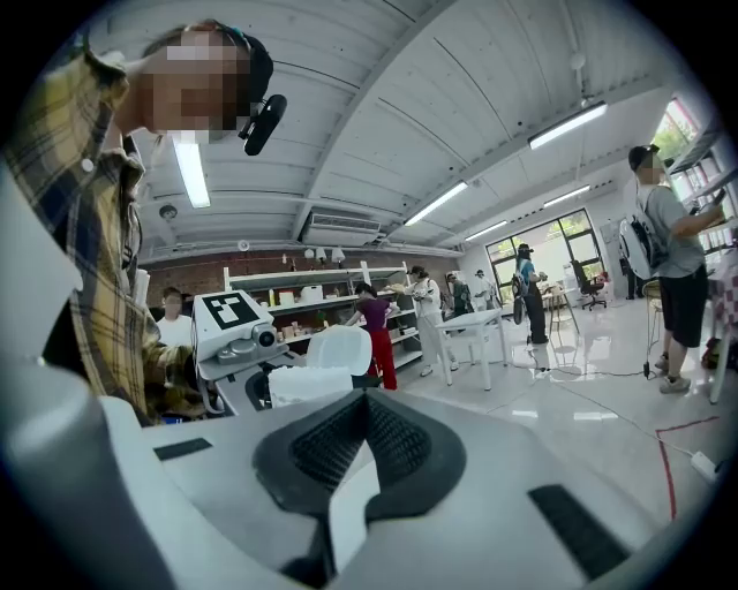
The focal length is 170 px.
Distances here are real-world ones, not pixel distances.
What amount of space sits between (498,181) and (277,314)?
14.202 feet

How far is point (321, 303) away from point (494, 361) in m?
2.61

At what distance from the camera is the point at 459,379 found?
2016 mm

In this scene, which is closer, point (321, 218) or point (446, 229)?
point (321, 218)

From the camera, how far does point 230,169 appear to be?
4.267ft

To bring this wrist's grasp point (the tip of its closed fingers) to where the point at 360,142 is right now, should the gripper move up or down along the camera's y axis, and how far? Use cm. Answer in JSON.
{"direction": "up", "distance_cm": 181.0}

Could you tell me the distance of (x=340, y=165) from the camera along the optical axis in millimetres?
1785

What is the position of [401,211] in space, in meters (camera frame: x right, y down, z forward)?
(0.635, -1.751, 3.081)

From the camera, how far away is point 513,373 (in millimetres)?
1633

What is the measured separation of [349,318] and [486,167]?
294.5 centimetres

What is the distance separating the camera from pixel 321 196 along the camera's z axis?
7.378 ft

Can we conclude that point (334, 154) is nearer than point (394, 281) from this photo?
Yes

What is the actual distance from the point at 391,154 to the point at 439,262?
12.549ft

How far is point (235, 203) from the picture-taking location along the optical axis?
1774mm

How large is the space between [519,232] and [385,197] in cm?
461.4

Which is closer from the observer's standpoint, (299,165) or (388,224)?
(299,165)

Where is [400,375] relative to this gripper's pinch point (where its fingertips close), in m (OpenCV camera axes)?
(0.540, 1.157, 2.650)

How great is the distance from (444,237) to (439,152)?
9.171 feet

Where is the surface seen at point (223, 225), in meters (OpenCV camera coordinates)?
(-2.176, -1.160, 2.028)

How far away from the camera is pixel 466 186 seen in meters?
1.96

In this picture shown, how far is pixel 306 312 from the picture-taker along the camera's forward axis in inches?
103.17

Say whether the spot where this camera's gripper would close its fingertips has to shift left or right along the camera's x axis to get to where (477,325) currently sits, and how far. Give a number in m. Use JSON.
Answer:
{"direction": "right", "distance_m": 1.081}

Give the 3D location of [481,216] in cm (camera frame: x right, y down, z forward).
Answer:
(267.9, -206.3, 346.9)

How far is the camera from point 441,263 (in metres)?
5.06

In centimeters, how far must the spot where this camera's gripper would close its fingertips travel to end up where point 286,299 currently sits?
225.0

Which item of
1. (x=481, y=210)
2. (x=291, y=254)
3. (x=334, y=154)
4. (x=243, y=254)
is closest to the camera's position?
(x=334, y=154)

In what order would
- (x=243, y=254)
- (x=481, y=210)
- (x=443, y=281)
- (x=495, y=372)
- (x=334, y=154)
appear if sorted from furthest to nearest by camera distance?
(x=443, y=281), (x=481, y=210), (x=243, y=254), (x=495, y=372), (x=334, y=154)
